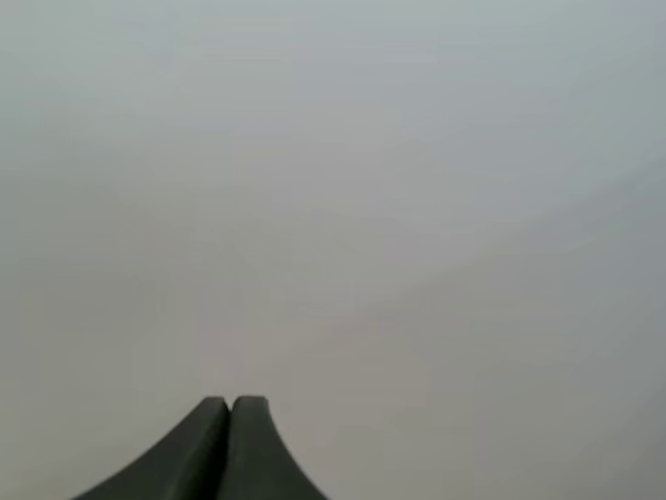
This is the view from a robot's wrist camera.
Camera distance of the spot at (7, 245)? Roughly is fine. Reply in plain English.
It's 37 centimeters away.
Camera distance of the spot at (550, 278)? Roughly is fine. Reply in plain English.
It's 39 centimeters away.
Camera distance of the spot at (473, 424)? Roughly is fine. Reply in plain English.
It's 44 centimeters away.
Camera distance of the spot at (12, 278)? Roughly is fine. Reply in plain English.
It's 38 centimeters away.
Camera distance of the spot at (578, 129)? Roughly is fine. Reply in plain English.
It's 36 centimeters away.
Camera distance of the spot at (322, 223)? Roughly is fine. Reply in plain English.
It's 37 centimeters away.
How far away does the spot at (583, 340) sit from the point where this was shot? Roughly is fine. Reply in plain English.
I'd say 41 centimeters.
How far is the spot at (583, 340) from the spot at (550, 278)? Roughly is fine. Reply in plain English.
Roughly 6 centimeters.
